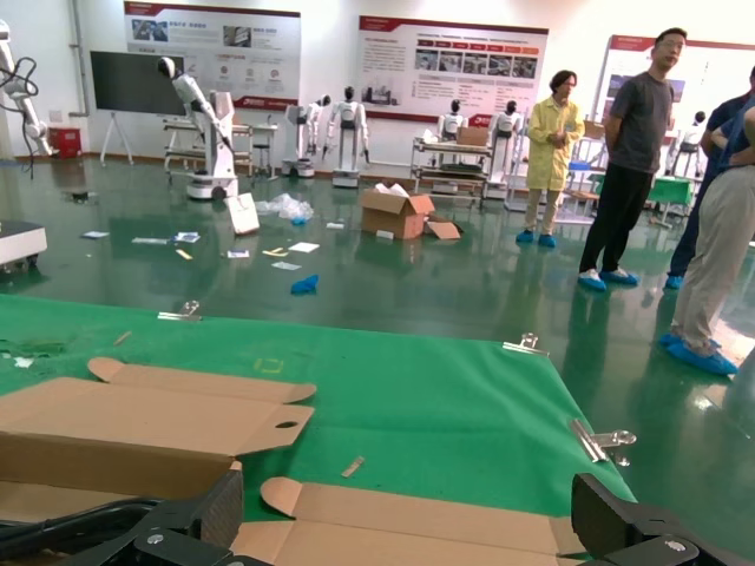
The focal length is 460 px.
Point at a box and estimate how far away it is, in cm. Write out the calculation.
Location: (389, 212)
Endpoints: (362, 212), (425, 218)
Apparent span = √((425 − 362)² + (218 − 212)²) = 63 px
Physical span ≈ 62.1 cm
Distance = focal length × physical span / apparent span = 460 × 62.1 / 63 = 453.4 cm
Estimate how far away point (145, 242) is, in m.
3.719
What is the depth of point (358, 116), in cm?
644.0
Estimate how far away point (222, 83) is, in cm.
641.9
